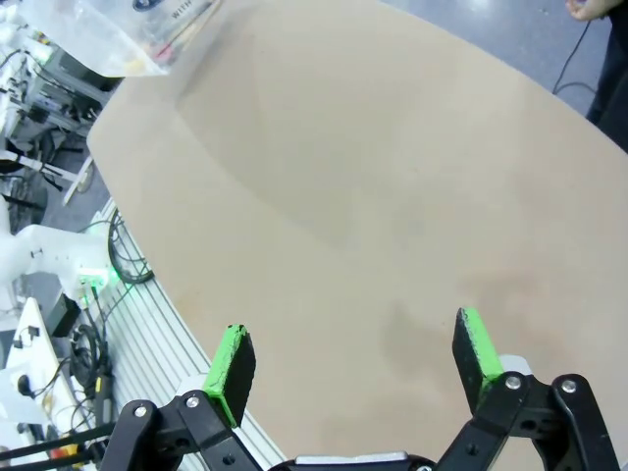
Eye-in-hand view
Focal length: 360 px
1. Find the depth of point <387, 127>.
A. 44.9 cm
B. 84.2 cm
A.
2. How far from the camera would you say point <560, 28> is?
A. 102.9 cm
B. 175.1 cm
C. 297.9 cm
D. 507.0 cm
A.
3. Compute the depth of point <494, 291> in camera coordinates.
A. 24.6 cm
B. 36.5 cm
B.
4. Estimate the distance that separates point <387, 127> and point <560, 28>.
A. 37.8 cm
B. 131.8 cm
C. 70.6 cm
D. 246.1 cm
B.
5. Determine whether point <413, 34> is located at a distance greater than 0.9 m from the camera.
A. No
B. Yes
A.
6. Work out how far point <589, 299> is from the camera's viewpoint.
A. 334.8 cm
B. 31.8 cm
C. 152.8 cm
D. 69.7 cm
B.
